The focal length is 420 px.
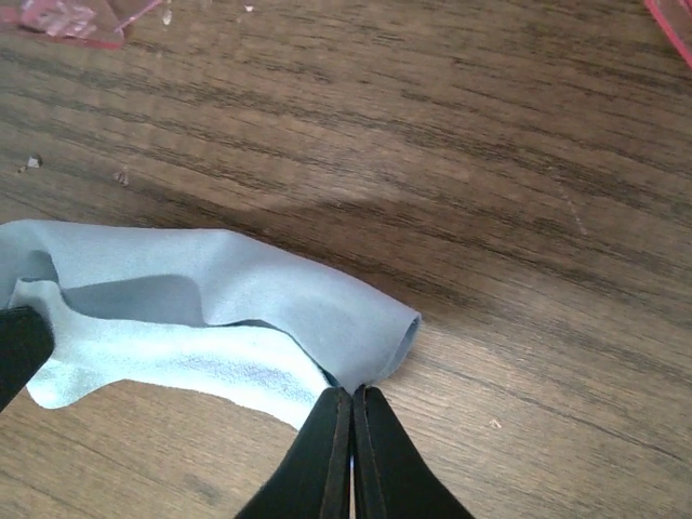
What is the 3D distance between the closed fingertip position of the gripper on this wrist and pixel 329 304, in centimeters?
2.5

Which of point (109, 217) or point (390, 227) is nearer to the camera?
point (390, 227)

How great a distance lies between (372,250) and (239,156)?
0.148 feet

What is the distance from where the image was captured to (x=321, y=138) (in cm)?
10.9

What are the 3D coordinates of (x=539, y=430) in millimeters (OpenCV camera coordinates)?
(56, 49, 119)

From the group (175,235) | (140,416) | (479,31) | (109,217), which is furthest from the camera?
(140,416)

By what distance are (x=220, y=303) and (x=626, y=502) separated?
5.00 inches

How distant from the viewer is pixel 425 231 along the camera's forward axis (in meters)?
0.11

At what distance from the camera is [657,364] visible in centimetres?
10.6

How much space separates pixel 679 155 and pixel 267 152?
0.317 ft

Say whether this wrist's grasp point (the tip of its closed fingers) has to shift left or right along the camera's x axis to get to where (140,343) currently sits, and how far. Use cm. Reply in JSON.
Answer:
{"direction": "left", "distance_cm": 5.6}

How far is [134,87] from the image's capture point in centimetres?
11.8

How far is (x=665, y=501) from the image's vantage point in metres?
0.12

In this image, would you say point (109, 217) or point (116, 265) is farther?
point (109, 217)

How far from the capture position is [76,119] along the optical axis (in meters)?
0.13

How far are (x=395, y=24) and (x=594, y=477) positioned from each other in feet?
0.44

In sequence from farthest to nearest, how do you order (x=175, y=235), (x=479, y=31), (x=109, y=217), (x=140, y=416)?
(x=140, y=416) > (x=109, y=217) > (x=175, y=235) > (x=479, y=31)

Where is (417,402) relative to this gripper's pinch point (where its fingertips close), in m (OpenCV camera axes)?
(0.021, 0.009, 0.031)

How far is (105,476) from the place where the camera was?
0.580 feet

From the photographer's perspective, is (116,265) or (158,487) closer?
(116,265)

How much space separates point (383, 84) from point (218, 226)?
0.201 ft

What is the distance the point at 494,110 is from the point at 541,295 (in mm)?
48

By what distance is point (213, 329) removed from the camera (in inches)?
4.31

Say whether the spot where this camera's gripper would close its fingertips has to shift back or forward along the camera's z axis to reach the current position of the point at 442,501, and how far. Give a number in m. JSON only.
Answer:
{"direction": "back", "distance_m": 0.042}

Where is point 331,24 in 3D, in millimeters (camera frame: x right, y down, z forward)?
(-3, -56, 100)

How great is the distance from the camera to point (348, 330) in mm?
95

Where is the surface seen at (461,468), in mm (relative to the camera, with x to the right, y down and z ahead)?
(36, 65, 130)
